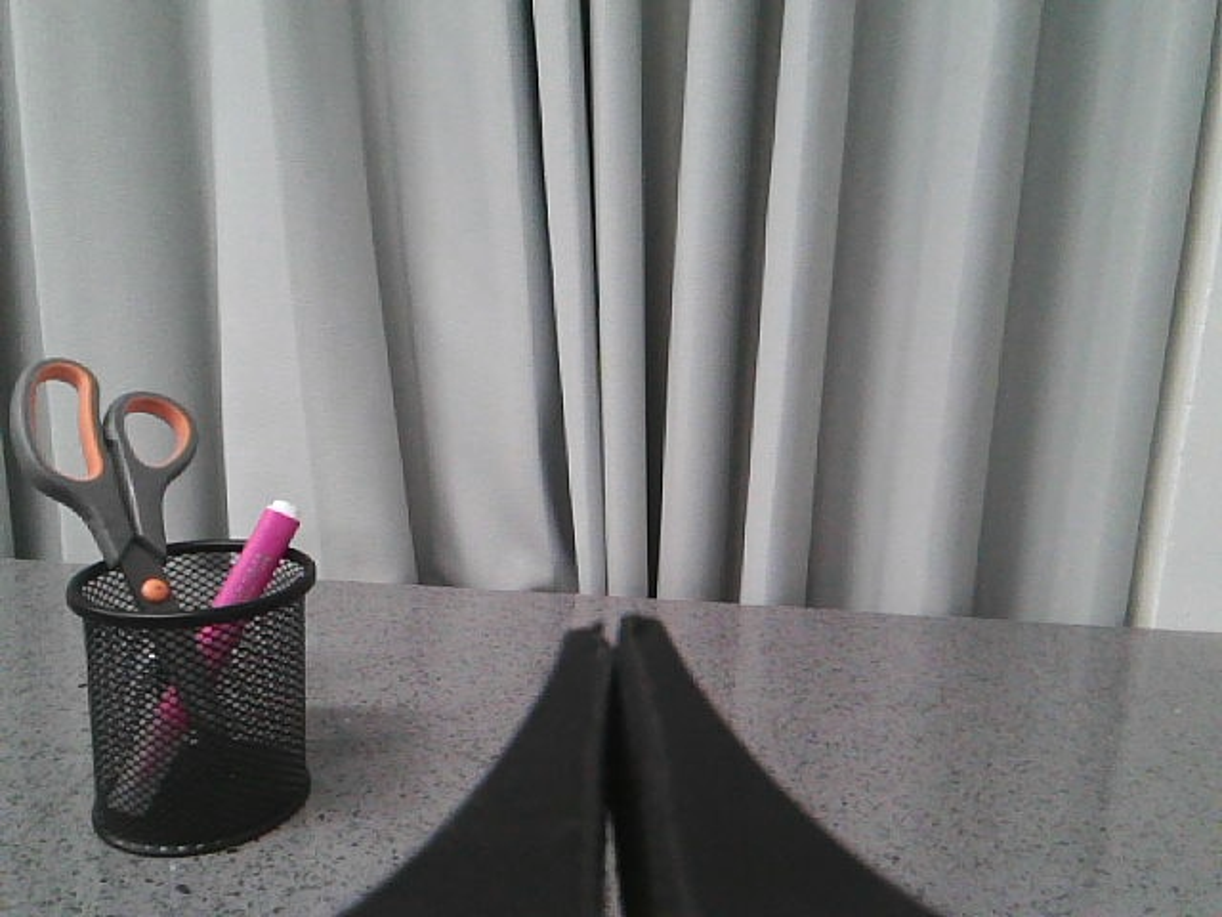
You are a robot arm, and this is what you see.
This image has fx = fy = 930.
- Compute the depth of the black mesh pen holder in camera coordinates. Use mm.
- I'd estimate 363 millimeters.
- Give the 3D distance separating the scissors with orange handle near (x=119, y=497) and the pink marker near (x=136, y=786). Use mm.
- Around 116 millimeters.
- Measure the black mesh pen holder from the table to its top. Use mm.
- It stands 93 millimeters high.
